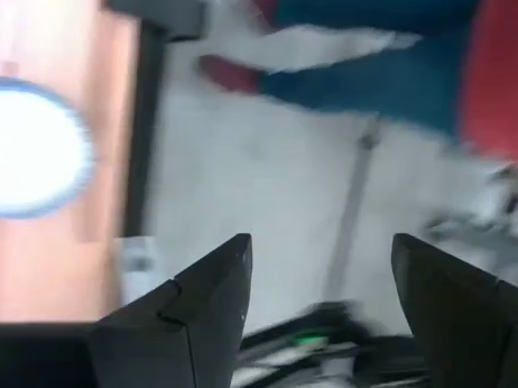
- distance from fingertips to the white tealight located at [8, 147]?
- 16.5 centimetres.
